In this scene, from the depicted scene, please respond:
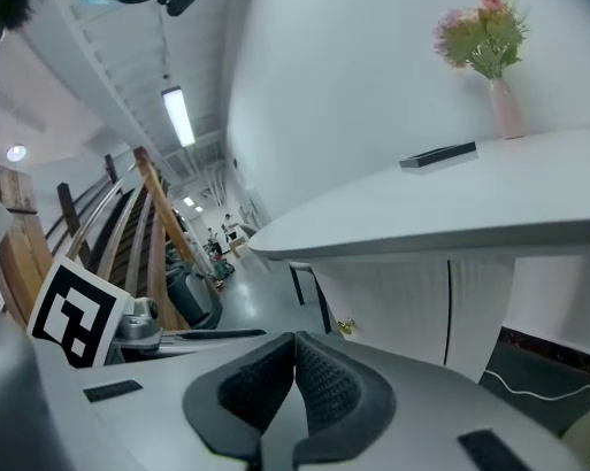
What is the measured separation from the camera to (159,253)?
1474 millimetres

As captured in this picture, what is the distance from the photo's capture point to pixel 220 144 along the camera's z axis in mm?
3132

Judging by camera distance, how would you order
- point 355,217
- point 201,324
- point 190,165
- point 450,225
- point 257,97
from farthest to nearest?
1. point 190,165
2. point 201,324
3. point 257,97
4. point 355,217
5. point 450,225

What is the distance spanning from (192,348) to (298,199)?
148.8 cm

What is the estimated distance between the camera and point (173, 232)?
2.01 metres

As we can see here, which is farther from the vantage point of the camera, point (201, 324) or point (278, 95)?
point (201, 324)

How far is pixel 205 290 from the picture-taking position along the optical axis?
5.806 feet

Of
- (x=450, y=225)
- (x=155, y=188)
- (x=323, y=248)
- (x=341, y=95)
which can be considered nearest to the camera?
(x=450, y=225)

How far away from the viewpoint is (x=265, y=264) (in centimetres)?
306.3

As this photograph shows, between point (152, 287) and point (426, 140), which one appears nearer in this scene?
point (426, 140)

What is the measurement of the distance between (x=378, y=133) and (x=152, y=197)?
97.55 inches

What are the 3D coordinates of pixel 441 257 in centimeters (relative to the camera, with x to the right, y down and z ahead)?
(7.8, 1.1, 7.7)

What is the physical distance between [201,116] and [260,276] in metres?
2.73

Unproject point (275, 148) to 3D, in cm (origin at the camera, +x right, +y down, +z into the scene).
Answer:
(-16.9, -75.9, 143.3)

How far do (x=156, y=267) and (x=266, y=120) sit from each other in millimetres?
1588

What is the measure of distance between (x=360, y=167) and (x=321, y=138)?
0.988 ft

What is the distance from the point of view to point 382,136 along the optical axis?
0.59m

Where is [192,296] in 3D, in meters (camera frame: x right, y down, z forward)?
(-1.011, 0.597, 1.504)

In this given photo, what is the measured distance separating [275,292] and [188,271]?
0.96 m

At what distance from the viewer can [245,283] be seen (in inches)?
101.33

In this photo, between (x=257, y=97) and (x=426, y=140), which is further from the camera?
(x=257, y=97)

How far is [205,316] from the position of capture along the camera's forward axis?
5.137 feet

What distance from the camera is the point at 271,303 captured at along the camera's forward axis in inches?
65.13
